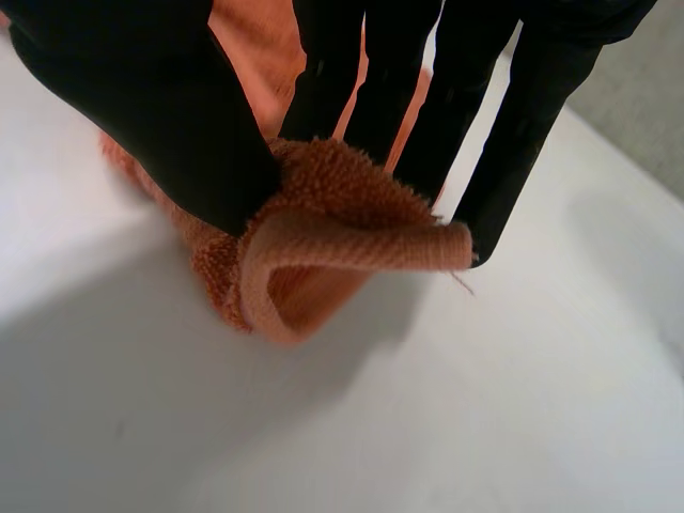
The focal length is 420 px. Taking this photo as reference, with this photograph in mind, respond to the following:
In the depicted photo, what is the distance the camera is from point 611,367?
0.22m

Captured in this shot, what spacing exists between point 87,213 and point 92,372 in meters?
0.05

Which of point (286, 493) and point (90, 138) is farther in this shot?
point (90, 138)

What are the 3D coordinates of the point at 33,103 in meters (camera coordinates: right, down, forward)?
(-0.109, -0.053, 0.149)

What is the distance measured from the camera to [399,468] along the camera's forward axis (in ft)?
0.42

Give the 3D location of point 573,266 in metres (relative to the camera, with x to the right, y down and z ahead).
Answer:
(0.151, 0.009, 0.270)

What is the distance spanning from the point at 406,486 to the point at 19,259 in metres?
0.13

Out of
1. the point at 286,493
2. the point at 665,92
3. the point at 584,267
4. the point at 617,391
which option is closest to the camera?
the point at 286,493

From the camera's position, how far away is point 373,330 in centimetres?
15.7

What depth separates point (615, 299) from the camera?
268 mm

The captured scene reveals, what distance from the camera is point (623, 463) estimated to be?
0.18 metres

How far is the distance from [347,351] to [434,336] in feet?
0.14

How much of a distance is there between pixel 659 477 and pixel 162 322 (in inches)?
8.49

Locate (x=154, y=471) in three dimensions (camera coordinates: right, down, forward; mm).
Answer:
(-44, 52, 99)

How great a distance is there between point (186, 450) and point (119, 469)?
0.050 feet

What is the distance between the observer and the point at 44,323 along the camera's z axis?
10.8 cm

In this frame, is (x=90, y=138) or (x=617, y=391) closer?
(x=90, y=138)

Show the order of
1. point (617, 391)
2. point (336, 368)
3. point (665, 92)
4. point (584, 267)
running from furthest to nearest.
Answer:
point (665, 92)
point (584, 267)
point (617, 391)
point (336, 368)

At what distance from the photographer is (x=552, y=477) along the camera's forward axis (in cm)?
15.5

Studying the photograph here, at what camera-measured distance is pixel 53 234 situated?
0.402 feet

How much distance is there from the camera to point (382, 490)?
4.79 inches
